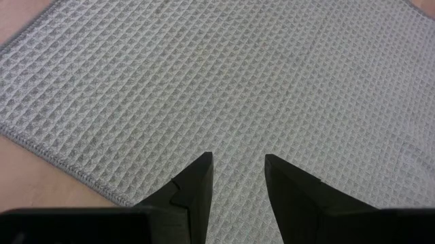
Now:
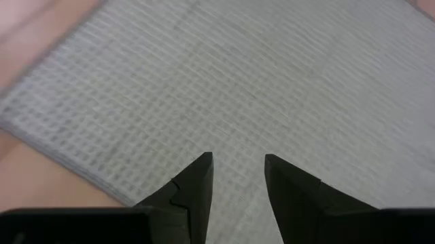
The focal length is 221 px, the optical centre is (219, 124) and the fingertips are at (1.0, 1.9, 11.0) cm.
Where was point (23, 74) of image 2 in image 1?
out of view
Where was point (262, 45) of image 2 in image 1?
[245, 30]
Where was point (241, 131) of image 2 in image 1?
[226, 120]
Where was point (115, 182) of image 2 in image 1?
[96, 174]
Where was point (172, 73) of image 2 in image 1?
[154, 60]
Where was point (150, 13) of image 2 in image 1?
out of view
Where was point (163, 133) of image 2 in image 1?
[145, 122]
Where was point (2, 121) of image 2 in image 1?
out of view
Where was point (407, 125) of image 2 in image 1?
[389, 113]
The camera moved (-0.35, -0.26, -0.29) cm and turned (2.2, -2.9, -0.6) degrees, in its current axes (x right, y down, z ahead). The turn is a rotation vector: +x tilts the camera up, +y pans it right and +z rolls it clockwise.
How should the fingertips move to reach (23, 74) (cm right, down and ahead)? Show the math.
Match in image 1: out of view, so can't triangulate
Estimated depth ≈ 16.4 cm
Right of the camera ≈ -14.8 cm
Down from the camera ≈ -3.8 cm
Offset = (right, down, depth) - fingertips = (-14.8, -3.8, 16.4) - (1.0, 1.9, 11.0) = (-15.8, -5.7, 5.4) cm
Would the fingertips close on that exact spot? no
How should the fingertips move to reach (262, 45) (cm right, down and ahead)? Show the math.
Match in image 1: (245, 30)
Lens distortion: small
Corrected for the turn = (245, 30) rotated by (-2.2, 2.9, 0.6) degrees = (257, 40)
Parallax in x = 257 - 262 = -5 px, too small to triangulate
Estimated depth ≈ 20.7 cm
Right of the camera = (x - centre x) × depth / focal length = (262 - 219) × 20.7 / 221 = 4.0 cm
Down from the camera = (y - centre y) × depth / focal length = (45 - 124) × 20.7 / 221 = -7.4 cm
Offset = (right, down, depth) - fingertips = (4.0, -7.4, 20.7) - (1.0, 1.9, 11.0) = (3.0, -9.3, 9.7) cm
Would the fingertips close on that exact spot? no
